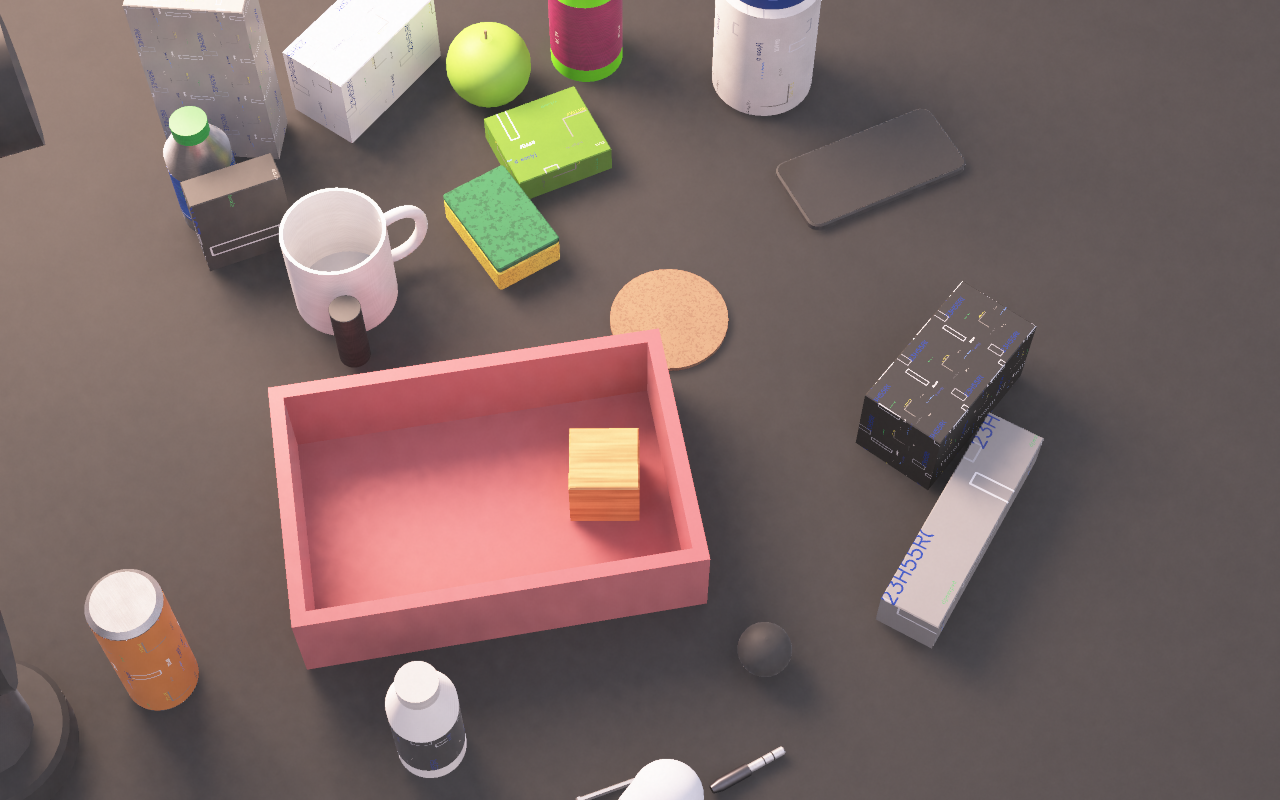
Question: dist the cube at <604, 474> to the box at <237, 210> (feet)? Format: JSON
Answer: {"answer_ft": 1.2}

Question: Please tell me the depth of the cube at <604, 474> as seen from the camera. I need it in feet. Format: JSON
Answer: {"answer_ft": 4.8}

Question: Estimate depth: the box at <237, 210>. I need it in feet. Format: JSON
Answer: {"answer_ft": 5.2}

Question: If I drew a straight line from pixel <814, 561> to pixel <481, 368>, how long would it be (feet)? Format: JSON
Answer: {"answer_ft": 1.0}

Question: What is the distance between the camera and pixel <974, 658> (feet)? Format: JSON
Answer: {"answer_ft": 4.7}

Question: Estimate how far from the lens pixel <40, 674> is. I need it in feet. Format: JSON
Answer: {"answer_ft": 4.6}

